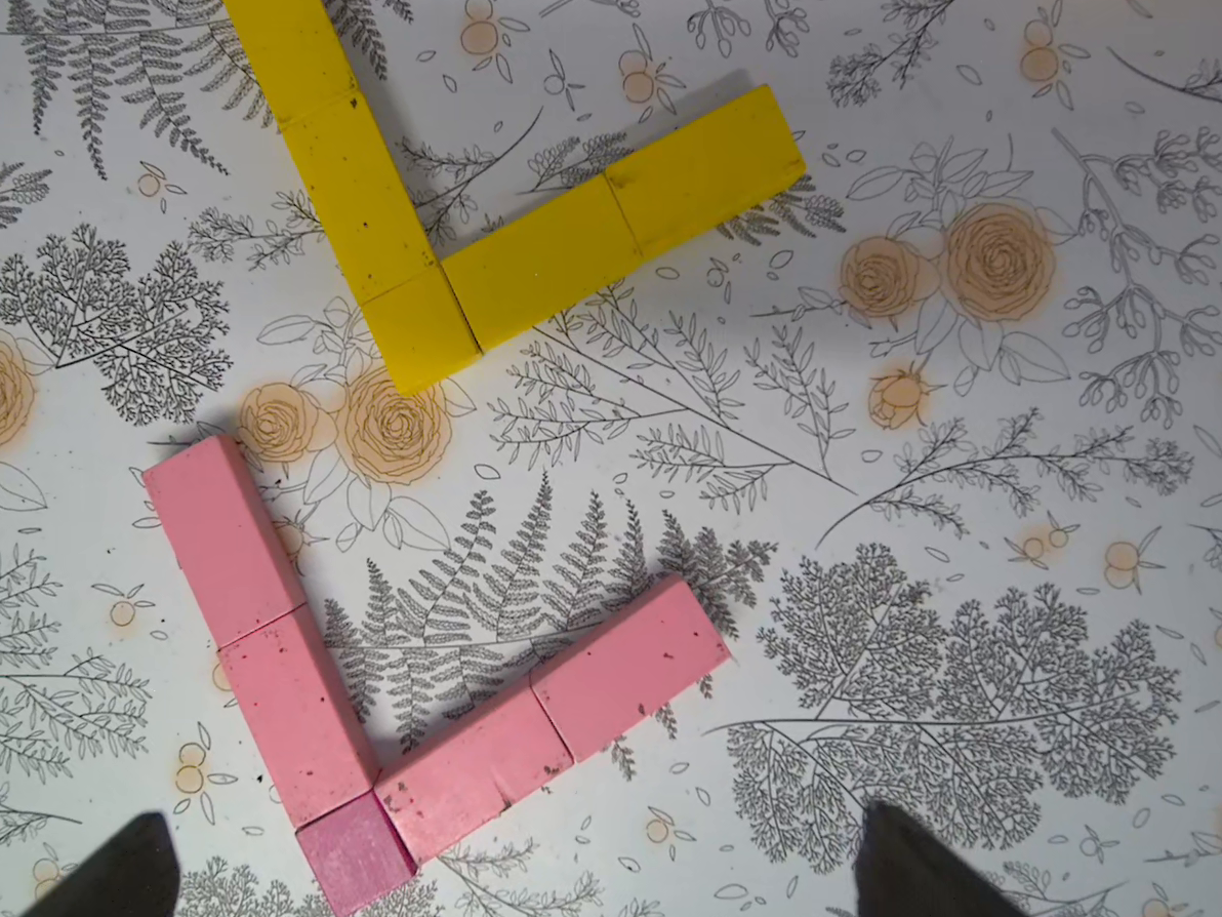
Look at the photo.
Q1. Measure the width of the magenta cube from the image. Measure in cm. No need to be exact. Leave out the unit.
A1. 3

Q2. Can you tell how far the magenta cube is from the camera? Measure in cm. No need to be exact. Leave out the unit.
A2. 23

